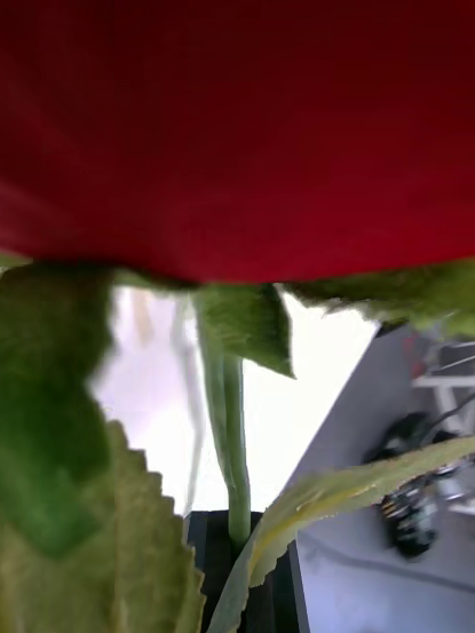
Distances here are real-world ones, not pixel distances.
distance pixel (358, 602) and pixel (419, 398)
Best guess: 1.26 metres.
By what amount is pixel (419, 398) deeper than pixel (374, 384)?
Roughly 0.44 metres.
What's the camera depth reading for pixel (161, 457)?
It's about 0.38 metres away.
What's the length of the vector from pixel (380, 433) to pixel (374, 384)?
~0.26 metres
